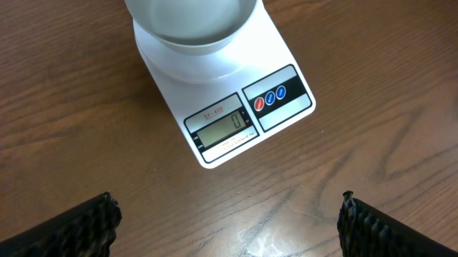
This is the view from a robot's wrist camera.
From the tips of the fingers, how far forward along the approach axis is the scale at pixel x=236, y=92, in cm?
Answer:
That'd be 17.9 centimeters.
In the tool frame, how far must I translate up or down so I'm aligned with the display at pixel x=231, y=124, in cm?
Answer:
The gripper should go 3.7 centimeters down.
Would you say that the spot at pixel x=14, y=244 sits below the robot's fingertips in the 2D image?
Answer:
Yes.
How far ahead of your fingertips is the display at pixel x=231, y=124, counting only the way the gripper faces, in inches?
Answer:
The display at pixel x=231, y=124: 6.4 inches.
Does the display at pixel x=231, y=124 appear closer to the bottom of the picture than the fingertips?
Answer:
No.
